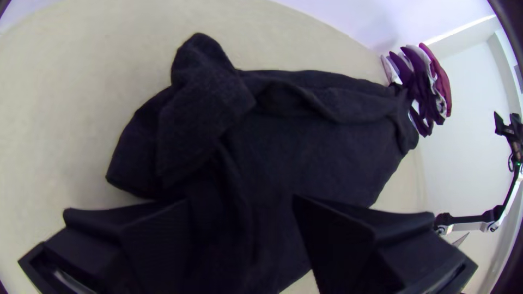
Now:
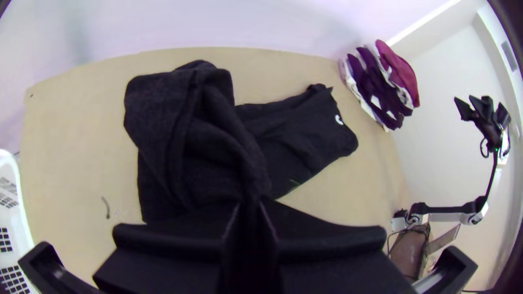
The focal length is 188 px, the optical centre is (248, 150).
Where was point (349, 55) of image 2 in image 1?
[391, 53]
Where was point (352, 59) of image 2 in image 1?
[395, 58]
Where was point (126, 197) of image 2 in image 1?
hidden
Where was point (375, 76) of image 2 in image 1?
[422, 81]
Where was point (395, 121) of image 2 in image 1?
[428, 128]
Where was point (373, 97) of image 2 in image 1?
[415, 102]
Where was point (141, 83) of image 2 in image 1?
moved
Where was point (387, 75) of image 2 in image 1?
[433, 82]
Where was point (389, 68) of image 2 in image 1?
[435, 75]
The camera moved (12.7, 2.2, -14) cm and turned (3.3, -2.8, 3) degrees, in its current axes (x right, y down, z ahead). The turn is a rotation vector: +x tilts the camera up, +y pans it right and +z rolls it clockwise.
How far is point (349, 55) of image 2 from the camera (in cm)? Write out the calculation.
In image 1: (391, 53)
Lens distortion: too large to triangulate
Estimated depth ≈ 60.4 cm
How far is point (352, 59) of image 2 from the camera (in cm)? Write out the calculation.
In image 1: (395, 58)
Lens distortion: too large to triangulate
Estimated depth ≈ 58.5 cm
